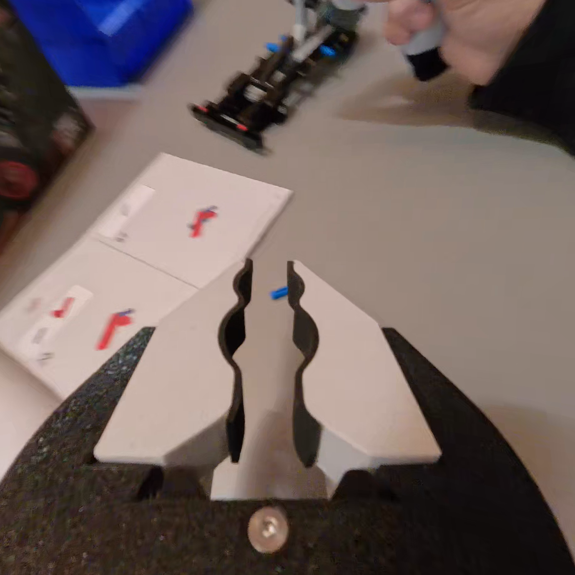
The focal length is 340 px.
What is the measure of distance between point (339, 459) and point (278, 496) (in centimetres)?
10.7

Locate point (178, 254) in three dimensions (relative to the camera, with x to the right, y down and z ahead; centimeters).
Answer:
(-7.7, -2.3, 23.2)

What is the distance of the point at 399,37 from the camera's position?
231mm

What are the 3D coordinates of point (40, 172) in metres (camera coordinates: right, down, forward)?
(-0.210, -0.097, 0.276)

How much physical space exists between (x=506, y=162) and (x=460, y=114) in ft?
0.19

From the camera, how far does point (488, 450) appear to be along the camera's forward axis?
0.216 feet

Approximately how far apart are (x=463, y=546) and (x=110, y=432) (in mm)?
64

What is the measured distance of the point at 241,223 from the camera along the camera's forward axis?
0.24 metres

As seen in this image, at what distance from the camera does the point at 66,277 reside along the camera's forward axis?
23.1cm

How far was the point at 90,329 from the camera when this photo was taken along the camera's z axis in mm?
206

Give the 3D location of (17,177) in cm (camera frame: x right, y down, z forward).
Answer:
(-21.5, -8.7, 25.8)

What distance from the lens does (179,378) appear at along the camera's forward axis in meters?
0.08

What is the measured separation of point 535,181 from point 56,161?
14.63 inches

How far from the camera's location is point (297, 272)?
12.3 cm

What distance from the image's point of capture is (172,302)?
0.695ft

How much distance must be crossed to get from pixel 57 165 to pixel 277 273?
0.767 feet

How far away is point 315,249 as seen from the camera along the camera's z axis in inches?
8.73

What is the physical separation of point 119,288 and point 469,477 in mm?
220
